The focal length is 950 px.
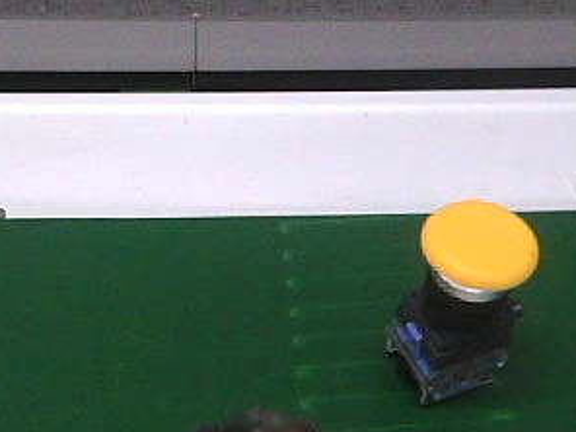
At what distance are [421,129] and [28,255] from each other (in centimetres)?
26.6

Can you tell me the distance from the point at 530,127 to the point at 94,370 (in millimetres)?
328

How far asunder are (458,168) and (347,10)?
0.357 ft

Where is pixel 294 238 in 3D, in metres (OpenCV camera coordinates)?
(0.003, 0.010, 0.414)

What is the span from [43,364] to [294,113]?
26.4cm

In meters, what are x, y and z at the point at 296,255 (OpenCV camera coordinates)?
(0.004, 0.017, 0.407)

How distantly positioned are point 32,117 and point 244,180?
13.2 cm

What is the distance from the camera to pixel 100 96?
0.57 m

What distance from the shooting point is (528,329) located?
0.39 m

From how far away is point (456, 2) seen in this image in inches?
21.49

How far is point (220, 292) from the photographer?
39.0 centimetres

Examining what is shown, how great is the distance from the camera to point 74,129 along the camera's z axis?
1.806 feet

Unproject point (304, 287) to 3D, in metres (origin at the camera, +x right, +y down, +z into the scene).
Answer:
(0.007, 0.030, 0.396)

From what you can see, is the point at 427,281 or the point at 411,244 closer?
the point at 427,281

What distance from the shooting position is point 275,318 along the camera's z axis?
384mm

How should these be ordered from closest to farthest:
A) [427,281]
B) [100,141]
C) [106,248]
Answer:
[427,281], [106,248], [100,141]

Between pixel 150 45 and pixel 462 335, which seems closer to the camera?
pixel 462 335

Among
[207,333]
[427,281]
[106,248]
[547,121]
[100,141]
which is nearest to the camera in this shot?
[427,281]

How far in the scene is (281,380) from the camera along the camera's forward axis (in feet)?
1.19

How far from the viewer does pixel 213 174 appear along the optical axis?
1.753 ft

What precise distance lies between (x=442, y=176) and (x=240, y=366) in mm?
224

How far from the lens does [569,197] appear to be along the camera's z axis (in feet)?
1.78

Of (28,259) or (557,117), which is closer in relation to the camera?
(28,259)
